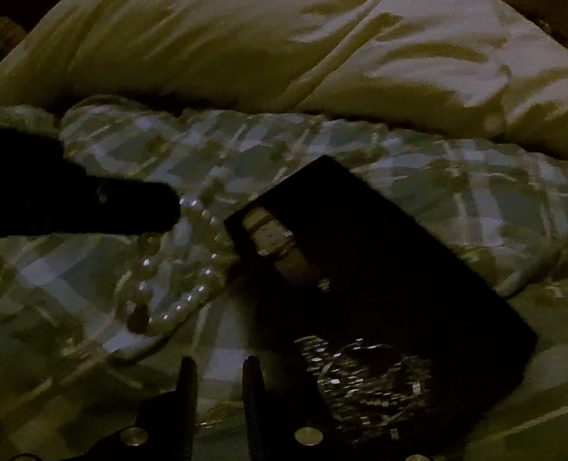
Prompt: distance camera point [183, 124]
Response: 481 mm

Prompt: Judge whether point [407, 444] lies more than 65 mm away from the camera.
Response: yes

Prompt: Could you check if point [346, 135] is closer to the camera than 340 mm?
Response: no

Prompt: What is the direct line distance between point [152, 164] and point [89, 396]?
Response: 293 mm

